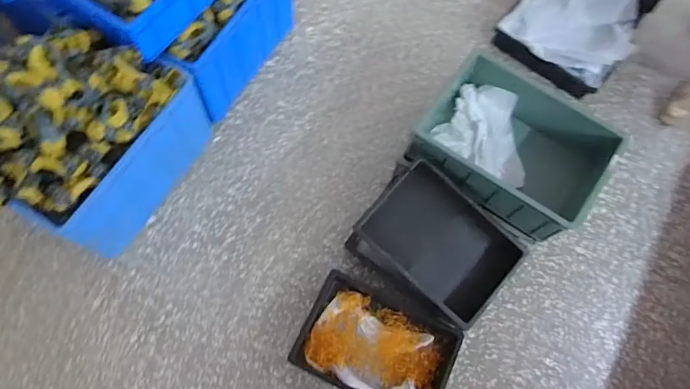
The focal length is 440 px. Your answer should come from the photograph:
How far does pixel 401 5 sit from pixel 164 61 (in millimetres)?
966

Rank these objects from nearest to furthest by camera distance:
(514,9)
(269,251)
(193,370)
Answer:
(193,370)
(269,251)
(514,9)

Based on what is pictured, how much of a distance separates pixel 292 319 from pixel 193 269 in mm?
354

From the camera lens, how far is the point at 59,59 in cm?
106.3

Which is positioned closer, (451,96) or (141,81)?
(141,81)

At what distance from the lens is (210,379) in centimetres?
124.1

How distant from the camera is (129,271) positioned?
1.33 metres

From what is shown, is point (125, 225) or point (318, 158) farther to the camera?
point (318, 158)

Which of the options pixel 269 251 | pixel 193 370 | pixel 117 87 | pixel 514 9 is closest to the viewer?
pixel 117 87

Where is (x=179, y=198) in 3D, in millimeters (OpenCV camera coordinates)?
(-565, 15, 1448)

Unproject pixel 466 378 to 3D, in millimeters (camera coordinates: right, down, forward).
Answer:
(346, 527, 1251)

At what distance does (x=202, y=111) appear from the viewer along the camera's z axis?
138.5cm

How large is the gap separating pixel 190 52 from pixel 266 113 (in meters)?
0.36

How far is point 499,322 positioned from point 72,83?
4.376ft

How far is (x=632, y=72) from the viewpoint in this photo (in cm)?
161.0

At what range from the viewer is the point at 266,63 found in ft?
5.39

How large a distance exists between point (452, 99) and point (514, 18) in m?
0.45

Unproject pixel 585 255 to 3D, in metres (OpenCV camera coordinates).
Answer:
(0.731, 0.189, 1.376)

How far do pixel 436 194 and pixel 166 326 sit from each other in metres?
0.91

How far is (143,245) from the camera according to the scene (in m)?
1.36

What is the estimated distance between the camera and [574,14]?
1.59 metres

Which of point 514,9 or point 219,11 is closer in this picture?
point 219,11

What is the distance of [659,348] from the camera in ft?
4.04
